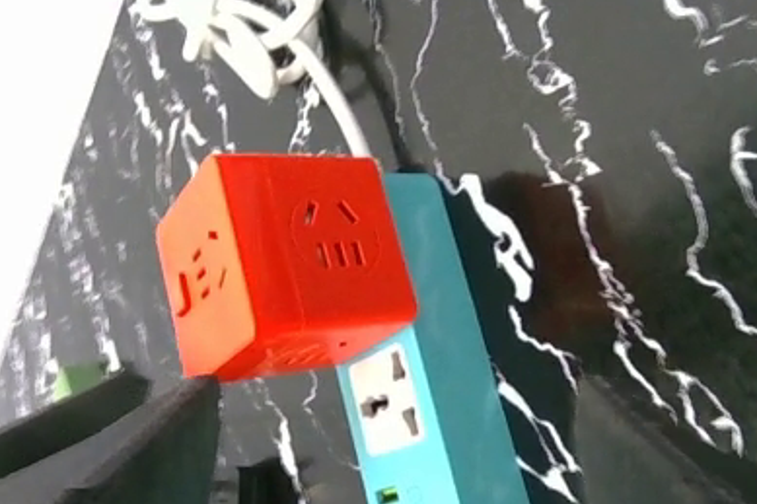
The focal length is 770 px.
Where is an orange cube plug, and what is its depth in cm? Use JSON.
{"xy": [287, 281], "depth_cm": 22.2}
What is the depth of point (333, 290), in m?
0.229
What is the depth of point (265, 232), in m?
0.223
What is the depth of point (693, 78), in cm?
20.7
